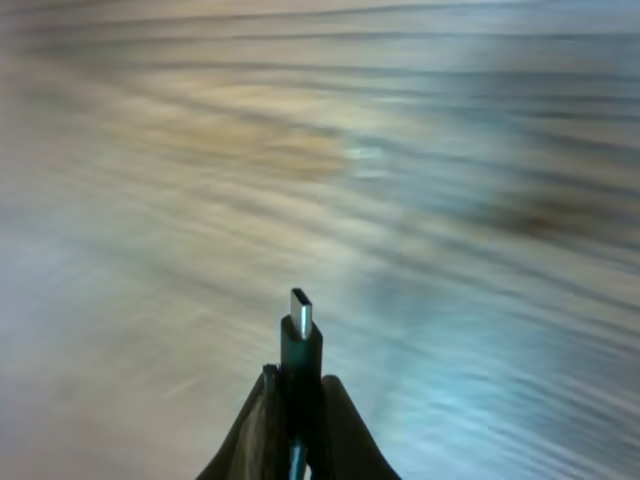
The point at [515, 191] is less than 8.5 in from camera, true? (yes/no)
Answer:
Yes.
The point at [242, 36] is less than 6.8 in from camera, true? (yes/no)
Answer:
Yes.
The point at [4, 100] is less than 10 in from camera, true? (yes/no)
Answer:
Yes.
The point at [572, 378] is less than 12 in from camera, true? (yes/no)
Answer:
Yes.
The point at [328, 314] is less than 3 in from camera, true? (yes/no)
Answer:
No.
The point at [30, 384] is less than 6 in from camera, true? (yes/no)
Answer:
No.
